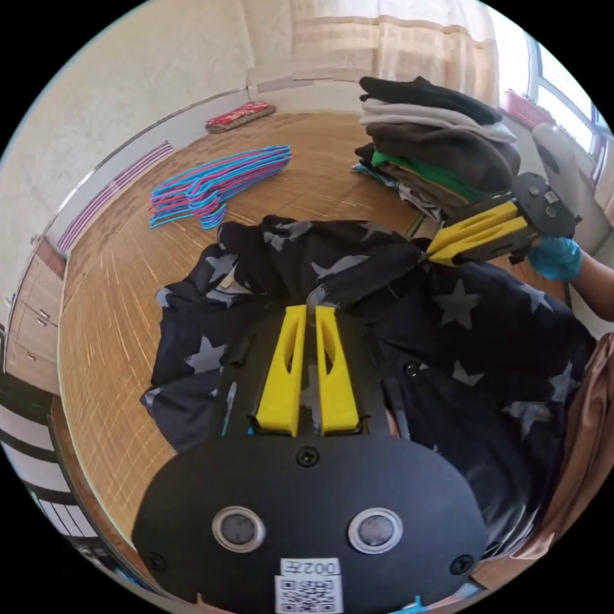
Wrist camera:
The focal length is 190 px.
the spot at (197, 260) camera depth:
377 mm
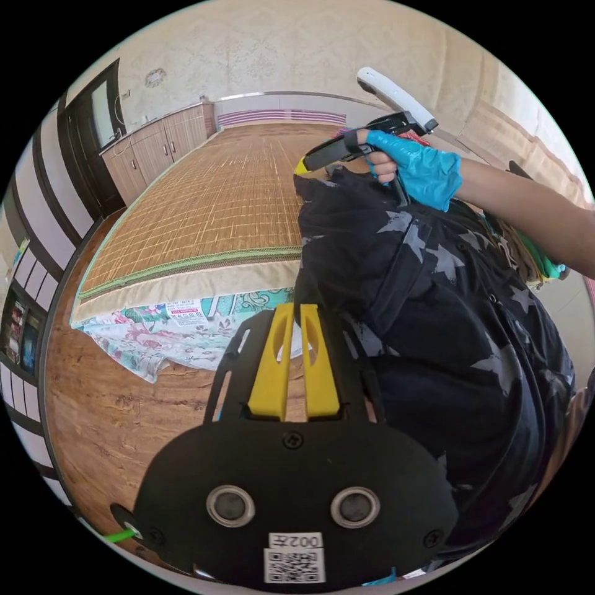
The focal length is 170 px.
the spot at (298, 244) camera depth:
296 mm
